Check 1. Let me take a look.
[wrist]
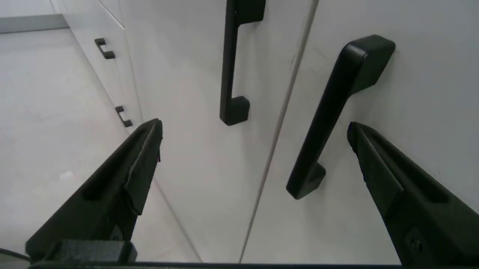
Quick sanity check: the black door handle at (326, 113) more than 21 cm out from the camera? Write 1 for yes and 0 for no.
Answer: 0
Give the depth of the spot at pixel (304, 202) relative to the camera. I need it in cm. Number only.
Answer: 17.8
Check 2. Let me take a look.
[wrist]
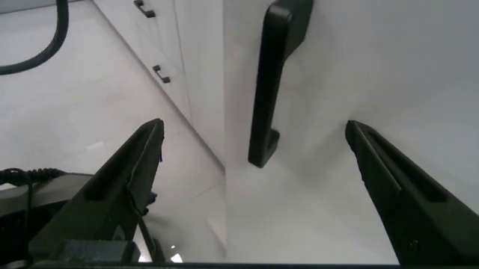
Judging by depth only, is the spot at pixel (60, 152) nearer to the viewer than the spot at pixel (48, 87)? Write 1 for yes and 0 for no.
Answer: 1
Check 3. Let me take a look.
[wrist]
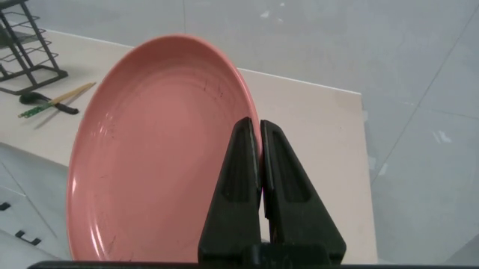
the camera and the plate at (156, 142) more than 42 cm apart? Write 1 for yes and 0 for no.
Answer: 0
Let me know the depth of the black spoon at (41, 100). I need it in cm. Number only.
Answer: 62.0
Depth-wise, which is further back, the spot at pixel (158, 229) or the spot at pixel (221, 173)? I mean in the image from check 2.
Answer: spot at pixel (221, 173)
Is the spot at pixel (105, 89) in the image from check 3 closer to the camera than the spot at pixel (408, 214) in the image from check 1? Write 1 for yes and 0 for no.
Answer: 0
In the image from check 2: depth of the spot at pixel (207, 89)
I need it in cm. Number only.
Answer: 57.5
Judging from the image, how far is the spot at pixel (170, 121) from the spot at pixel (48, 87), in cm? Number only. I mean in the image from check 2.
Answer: 62.0
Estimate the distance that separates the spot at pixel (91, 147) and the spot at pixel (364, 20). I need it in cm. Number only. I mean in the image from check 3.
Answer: 71.9
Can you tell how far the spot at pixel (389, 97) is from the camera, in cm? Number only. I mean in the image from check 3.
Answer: 73.5
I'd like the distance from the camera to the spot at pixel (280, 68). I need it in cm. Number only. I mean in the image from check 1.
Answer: 15.7
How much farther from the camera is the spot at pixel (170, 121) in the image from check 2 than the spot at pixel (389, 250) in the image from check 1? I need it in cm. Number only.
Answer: 84.2
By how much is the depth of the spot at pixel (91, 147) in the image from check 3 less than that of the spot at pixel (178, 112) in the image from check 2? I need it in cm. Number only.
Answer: 81.5
